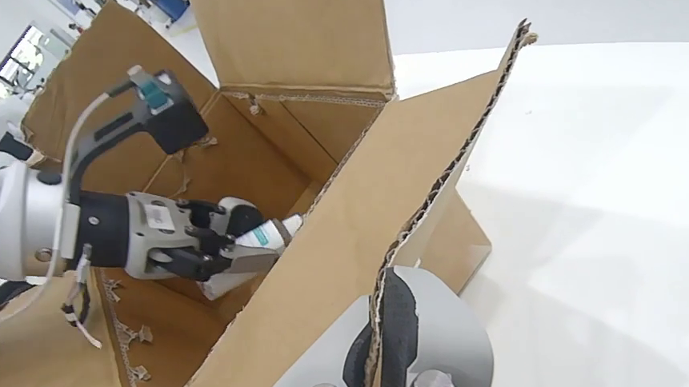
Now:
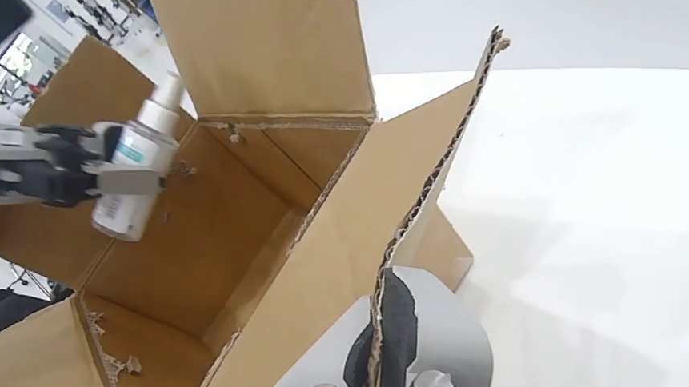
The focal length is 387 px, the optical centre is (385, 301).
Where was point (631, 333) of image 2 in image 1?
[654, 324]
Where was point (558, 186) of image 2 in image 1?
[577, 173]
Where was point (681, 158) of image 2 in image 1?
out of view
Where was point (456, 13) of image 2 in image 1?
[468, 1]
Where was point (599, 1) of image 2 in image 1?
out of view
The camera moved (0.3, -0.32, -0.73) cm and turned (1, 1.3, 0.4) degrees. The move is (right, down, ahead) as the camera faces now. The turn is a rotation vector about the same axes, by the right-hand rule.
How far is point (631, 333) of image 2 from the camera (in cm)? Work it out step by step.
Match in image 1: (654, 324)
Lens distortion: too large to triangulate
Estimated depth ≈ 24.4 cm
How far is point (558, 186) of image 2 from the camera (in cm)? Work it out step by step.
Match in image 1: (577, 173)
Lens distortion: small
With the camera's turn undone = (577, 173) rotated by (-1, -1.3, -0.4) degrees = (564, 181)
Parallax in x = 564 - 558 = 6 px, too small to triangulate
Estimated depth ≈ 31.8 cm
